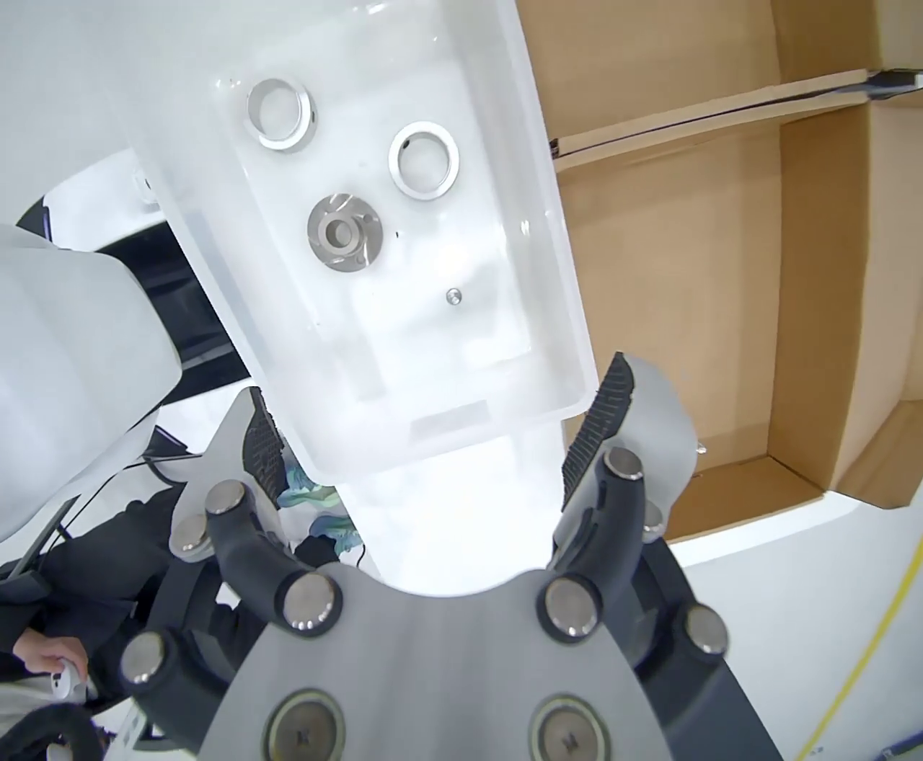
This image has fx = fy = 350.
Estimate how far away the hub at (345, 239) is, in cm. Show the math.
Real size ≈ 5.6 cm
Edges: (340, 194), (349, 272)
Size in pixels = √((349 − 340)² + (272 − 194)²) = 79 px
Depth = focal length × real size ÷ size in pixels = 350 × 5.6 ÷ 79 = 24.8 cm
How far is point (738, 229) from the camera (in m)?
0.261
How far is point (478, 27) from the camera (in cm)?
18.7
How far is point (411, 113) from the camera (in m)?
0.237
